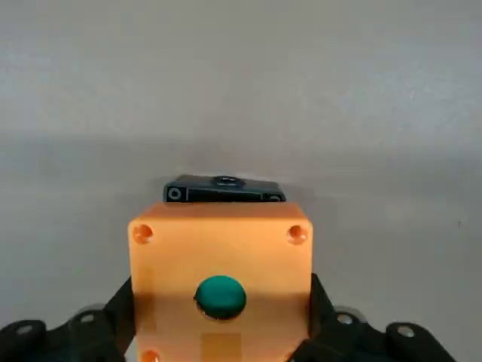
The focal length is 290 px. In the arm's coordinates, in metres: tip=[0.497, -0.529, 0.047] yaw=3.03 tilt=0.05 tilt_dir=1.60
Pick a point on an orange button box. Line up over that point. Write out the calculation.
Orange button box: pixel (221, 256)
Going straight down, the gripper lands at: (226, 280)
Error right in the image ≈ 0.000 m
Error up in the image ≈ 0.026 m
Image right, in the arm's axes = (cos(yaw), sin(yaw)) = (cos(3.03), sin(3.03)) = (-0.994, 0.111)
Image up, in the arm's axes = (-sin(yaw), cos(yaw)) = (-0.111, -0.994)
Move = error right × image right + error up × image up = 0.000 × (-0.994, 0.111) + 0.026 × (-0.111, -0.994) = (-0.003, -0.026) m
Target = tip + move = (0.497, -0.529) + (-0.003, -0.026) = (0.494, -0.555) m
Length of the move = √((-0.003)² + (-0.026)²) = 0.026 m
Lined up before moving (within 0.02 m)? 0.026 ≥ 0.02, so no
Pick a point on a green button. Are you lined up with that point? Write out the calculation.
Green button: pixel (221, 295)
Going straight down, the gripper lands at: (226, 280)
Error right in the image ≈ -0.001 m
Error up in the image ≈ 0.009 m, ignoring height (the point only appears below the landing spot because of the viewpoint)
Image right, in the arm's axes = (cos(yaw), sin(yaw)) = (cos(3.03), sin(3.03)) = (-0.994, 0.111)
Image up, in the arm's axes = (-sin(yaw), cos(yaw)) = (-0.111, -0.994)
Move = error right × image right + error up × image up = -0.001 × (-0.994, 0.111) + 0.009 × (-0.111, -0.994) = (0.000, -0.009) m
Target = tip + move = (0.497, -0.529) + (0.000, -0.009) = (0.497, -0.538) m
Length of the move = √(0.000² + (-0.009)²) = 0.009 m
Lined up (within 0.02 m)? 0.009 < 0.02, so yes
